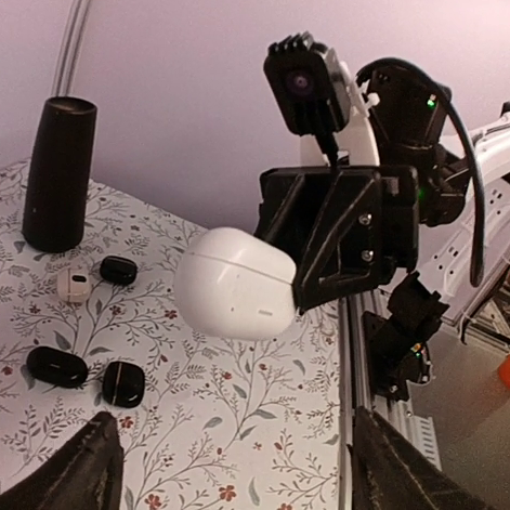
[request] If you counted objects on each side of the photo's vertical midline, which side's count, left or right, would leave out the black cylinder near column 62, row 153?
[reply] Right.
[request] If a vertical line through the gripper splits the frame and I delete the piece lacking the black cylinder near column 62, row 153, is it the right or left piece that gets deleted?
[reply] Right.
